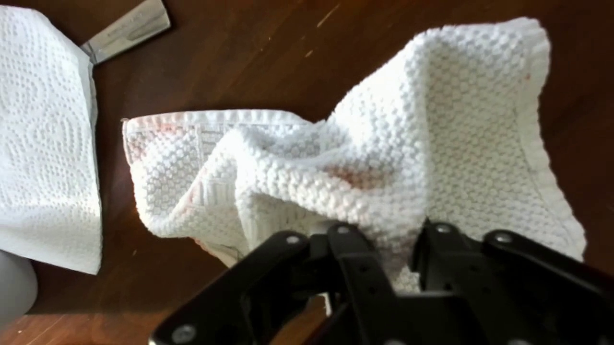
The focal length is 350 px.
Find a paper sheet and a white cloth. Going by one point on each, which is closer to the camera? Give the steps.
Paper sheet: at (43, 144), depth: about 22.1 cm
White cloth: at (374, 160), depth: about 14.1 cm
Comparison: 14.1 < 22.1
Answer: white cloth
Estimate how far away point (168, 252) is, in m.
0.236
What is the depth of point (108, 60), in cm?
21.3
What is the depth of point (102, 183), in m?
0.233
